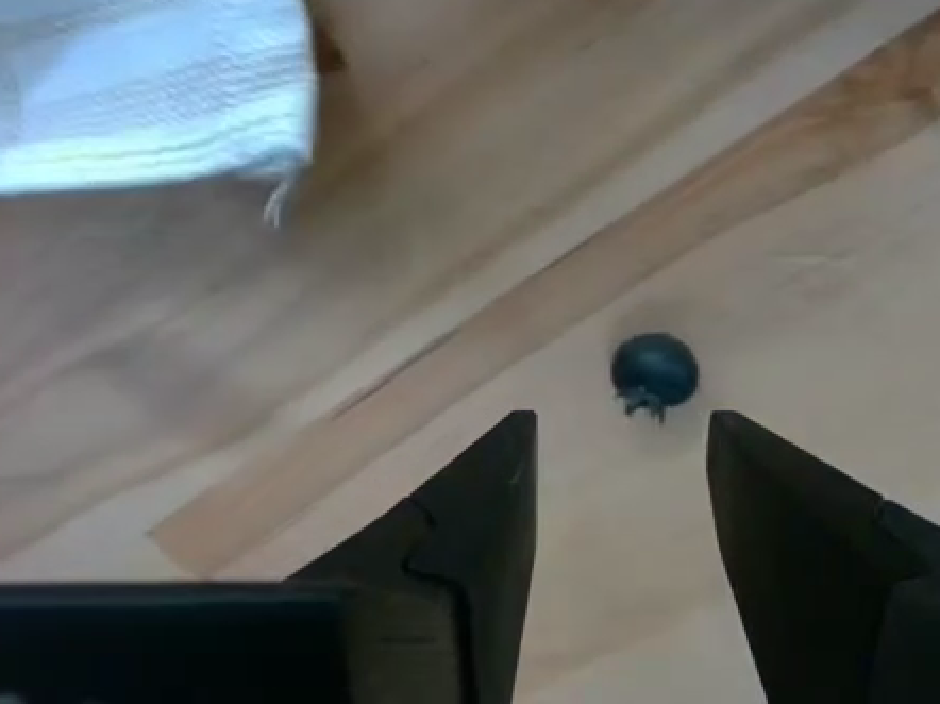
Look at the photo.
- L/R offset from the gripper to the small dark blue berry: Right 0.4cm
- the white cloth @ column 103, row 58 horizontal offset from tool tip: Left 7.5cm
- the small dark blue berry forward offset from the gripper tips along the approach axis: 1.4cm
